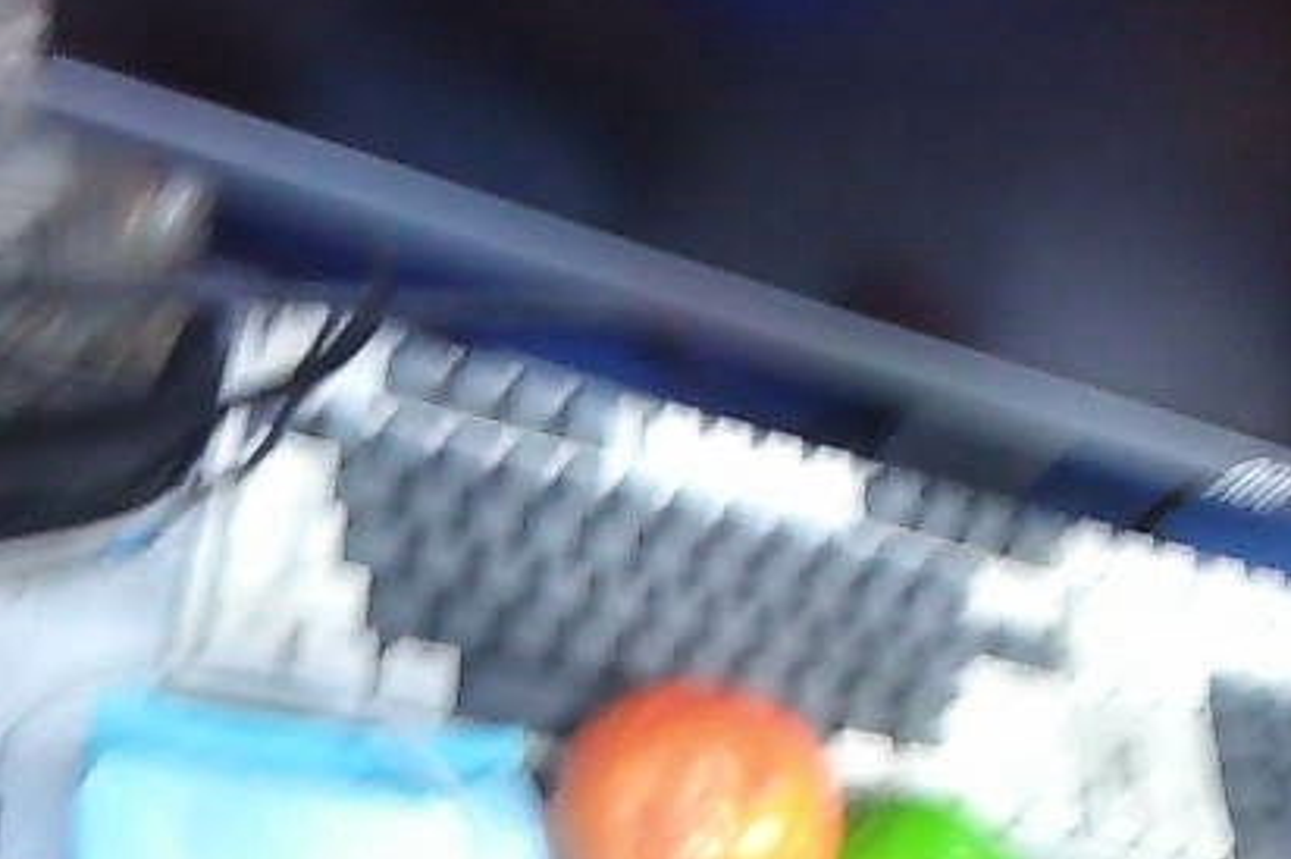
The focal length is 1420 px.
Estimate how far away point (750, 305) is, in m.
0.32
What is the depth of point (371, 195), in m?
0.30
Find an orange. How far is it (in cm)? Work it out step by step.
Position in the image: (700, 801)
Endpoints: (560, 786), (834, 854)
Span in pixels = √((834 - 560)² + (854 - 786)²) = 282 px
Physical span ≈ 7.4 cm
Distance from the camera = focal length × physical span / span in pixels = 1420 × 7.4 / 282 = 37.3 cm
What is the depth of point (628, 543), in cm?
45.1
